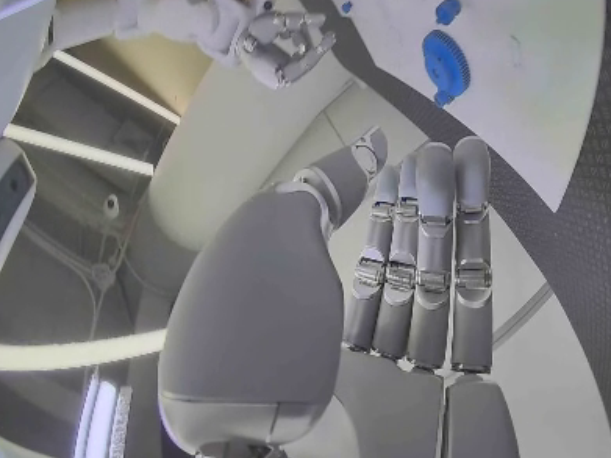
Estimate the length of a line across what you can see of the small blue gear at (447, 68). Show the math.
Physical span ≈ 5.7 cm
Edges: (435, 30), (456, 95)
Span in the image = sqrt((456 - 435)^2 + (95 - 30)^2) = 68 px
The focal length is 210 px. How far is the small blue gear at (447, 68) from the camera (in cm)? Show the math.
Distance from the camera = focal length * physical span / span in the image = 210 * 5.7 / 68 = 17.6 cm
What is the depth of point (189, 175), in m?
1.34
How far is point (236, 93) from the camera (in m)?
1.16
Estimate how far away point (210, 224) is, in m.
1.63
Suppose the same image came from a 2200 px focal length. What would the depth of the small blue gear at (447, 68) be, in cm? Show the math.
Distance from the camera = focal length * physical span / span in the image = 2200 * 5.7 / 68 = 184.4 cm
